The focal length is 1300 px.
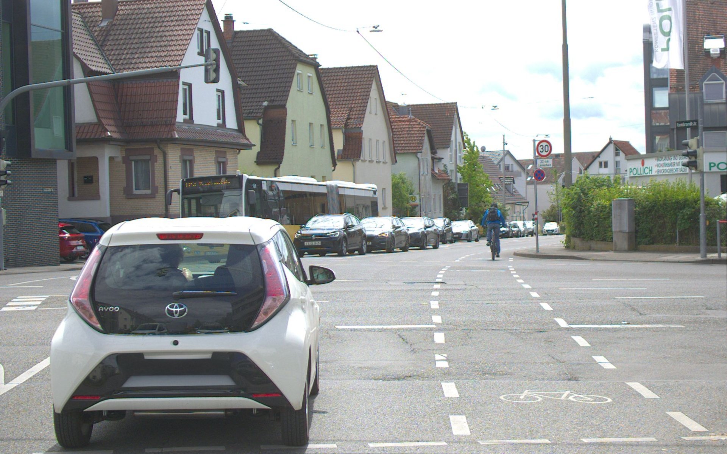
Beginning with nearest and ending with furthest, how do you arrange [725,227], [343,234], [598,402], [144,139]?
[598,402]
[725,227]
[343,234]
[144,139]

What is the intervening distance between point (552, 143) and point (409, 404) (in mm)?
33135

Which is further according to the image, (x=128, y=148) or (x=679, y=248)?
(x=128, y=148)

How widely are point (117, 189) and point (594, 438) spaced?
145ft

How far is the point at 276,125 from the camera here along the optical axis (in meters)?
65.5

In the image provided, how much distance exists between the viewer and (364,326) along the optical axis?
1643 centimetres

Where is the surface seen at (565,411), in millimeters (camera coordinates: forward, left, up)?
(9981, -1568, -1446)

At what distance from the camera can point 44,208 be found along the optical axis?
1680 inches

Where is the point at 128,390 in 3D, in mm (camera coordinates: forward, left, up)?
(7636, 1368, -983)

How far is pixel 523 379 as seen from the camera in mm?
12017

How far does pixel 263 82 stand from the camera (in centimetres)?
6736

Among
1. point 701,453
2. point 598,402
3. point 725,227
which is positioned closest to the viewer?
point 701,453

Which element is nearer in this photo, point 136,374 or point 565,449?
point 136,374

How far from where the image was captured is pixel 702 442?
871 cm

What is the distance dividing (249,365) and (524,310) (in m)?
11.5

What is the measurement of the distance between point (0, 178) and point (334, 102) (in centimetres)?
3410

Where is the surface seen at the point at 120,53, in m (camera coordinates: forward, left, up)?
(54.25, 10.05, 7.02)

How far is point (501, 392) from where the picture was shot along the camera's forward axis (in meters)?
11.0

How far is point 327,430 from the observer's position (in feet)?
30.0

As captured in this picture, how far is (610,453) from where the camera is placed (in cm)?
822

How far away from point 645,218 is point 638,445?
30779 mm

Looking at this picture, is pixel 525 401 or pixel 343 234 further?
pixel 343 234

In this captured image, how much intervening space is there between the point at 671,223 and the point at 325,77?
3579cm
